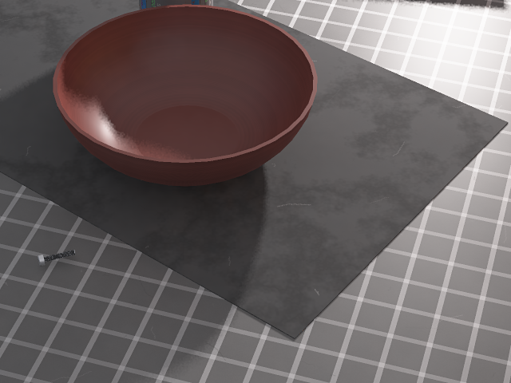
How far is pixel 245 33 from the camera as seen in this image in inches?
39.59

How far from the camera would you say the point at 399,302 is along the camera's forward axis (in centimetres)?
85.6

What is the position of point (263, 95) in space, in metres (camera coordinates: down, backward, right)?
(-0.074, -0.993, 0.006)

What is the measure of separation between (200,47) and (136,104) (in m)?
0.07

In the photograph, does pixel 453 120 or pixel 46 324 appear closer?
pixel 46 324

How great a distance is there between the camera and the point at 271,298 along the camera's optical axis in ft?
2.81

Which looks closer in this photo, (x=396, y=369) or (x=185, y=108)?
(x=396, y=369)

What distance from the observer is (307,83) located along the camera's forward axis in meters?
0.95

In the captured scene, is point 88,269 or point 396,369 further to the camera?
point 88,269

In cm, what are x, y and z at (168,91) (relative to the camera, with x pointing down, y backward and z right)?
(-7.9, -101.1, -6.9)

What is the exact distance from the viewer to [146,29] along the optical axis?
3.307 feet

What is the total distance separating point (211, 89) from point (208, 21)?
53 mm

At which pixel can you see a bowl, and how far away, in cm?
(185,92), 101.1 cm

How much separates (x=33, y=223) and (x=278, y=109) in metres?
0.20

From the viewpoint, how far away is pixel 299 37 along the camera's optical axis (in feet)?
3.55

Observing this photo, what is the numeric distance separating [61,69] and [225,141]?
13.3 centimetres

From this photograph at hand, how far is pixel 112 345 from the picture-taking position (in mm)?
823

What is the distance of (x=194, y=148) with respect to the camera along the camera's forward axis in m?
0.96
